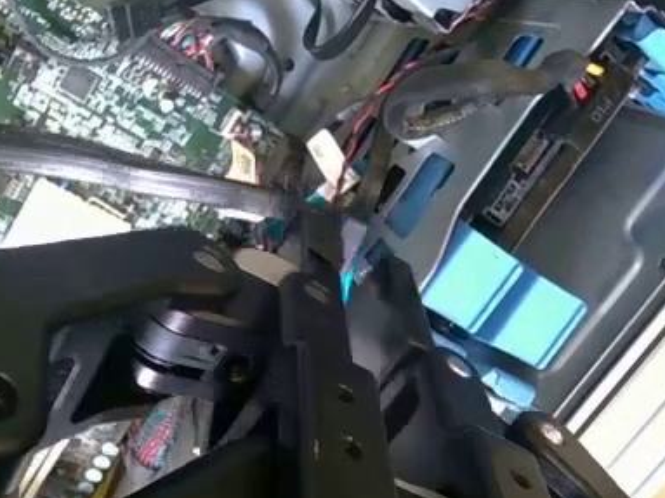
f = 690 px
what depth is pixel [289, 61] at
Answer: 31 cm
Along the viewing direction, how far away is pixel [30, 216]?
Answer: 29 cm
Pixel [264, 488] — depth?
Answer: 8 cm
What's the depth of pixel [11, 285] in this frame?
Answer: 8 cm
If you stretched a string from pixel [289, 61] straight to pixel [539, 19], how long would it be?
Answer: 13 cm
How far does the camera sit from pixel [539, 19]?
Answer: 22 cm
What's the depth to pixel [214, 49]?
Answer: 29 cm
Depth to pixel [2, 2], please.
Answer: 27 cm
